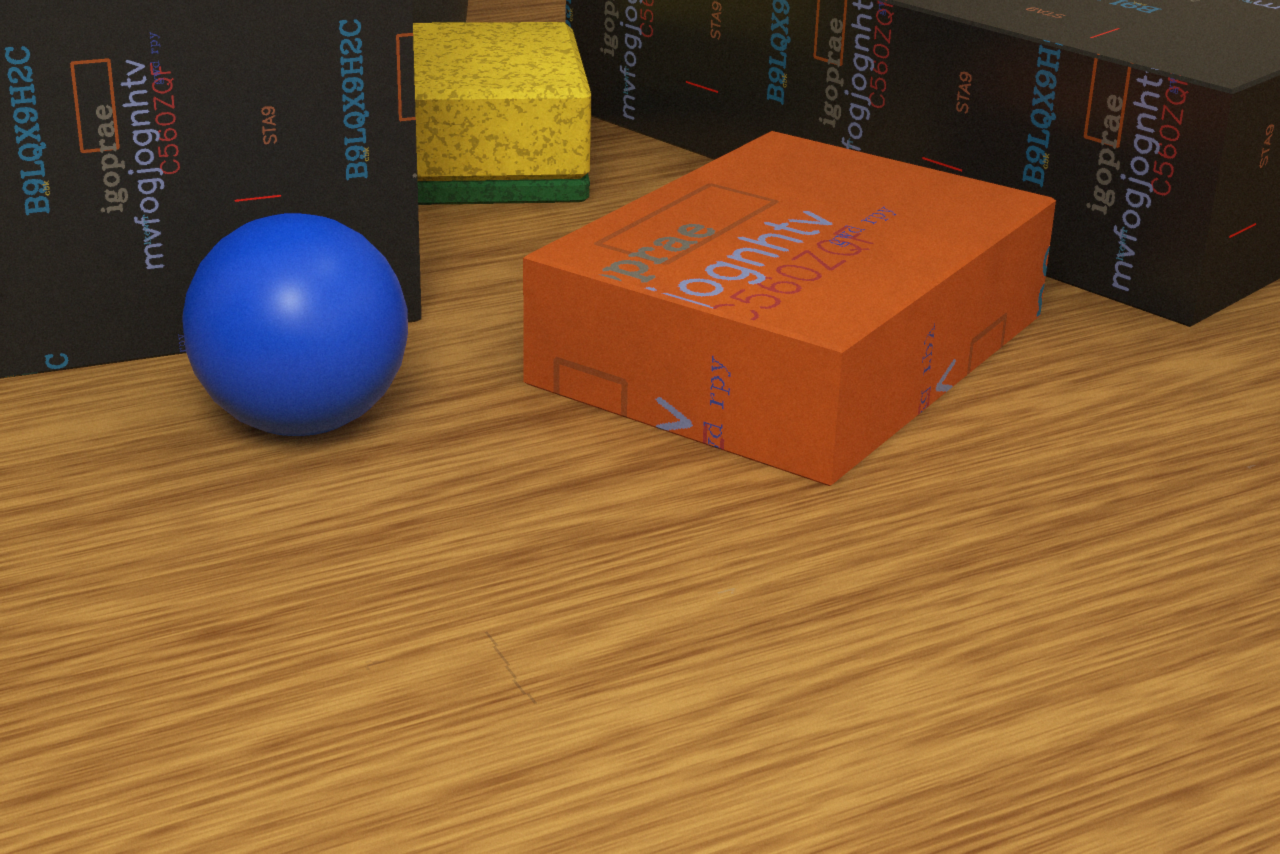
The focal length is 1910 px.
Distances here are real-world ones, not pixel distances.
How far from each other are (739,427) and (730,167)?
0.086 m

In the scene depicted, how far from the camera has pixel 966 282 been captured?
0.390 metres

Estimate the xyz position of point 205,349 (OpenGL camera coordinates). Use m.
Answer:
(-0.080, 0.014, -0.354)

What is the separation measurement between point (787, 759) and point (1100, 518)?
97mm

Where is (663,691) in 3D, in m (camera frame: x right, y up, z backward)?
(0.004, -0.042, -0.303)

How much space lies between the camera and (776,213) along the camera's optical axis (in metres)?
0.407

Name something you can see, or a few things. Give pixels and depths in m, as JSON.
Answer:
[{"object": "ball", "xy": [295, 324], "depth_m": 0.348}]

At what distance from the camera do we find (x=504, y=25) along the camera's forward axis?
52.5 cm

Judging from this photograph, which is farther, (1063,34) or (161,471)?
(1063,34)

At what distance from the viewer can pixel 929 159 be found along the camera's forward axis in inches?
18.43

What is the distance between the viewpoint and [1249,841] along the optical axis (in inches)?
10.79

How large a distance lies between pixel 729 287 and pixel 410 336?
8.1 cm

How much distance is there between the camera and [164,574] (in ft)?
1.080

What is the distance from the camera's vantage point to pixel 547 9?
65.0 centimetres

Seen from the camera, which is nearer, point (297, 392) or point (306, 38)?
point (297, 392)

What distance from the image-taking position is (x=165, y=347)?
0.403 m

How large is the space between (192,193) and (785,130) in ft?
0.562

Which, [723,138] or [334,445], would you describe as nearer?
[334,445]
